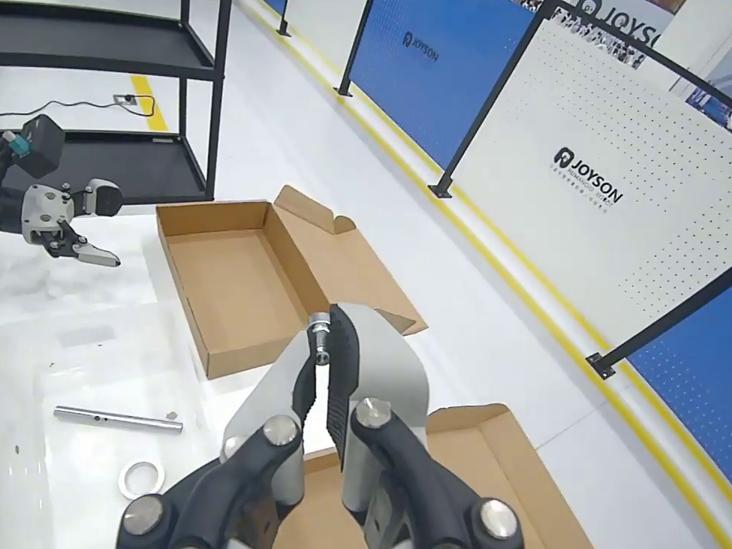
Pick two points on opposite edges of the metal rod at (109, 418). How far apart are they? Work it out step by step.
Actual size ≈ 15.1 cm
Edge pixels: (53, 411), (182, 429)
Size in the image = √((182 − 53)² + (429 − 411)²) = 130 px
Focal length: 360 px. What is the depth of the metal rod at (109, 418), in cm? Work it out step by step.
Depth = focal length × actual size ÷ size in the image = 360 × 15.1 ÷ 130 = 41.8 cm
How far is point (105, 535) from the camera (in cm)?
37.4
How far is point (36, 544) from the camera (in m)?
0.350
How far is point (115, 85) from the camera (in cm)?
196.5
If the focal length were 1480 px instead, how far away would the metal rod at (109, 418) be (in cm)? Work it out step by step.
Depth = focal length × actual size ÷ size in the image = 1480 × 15.1 ÷ 130 = 171.9 cm
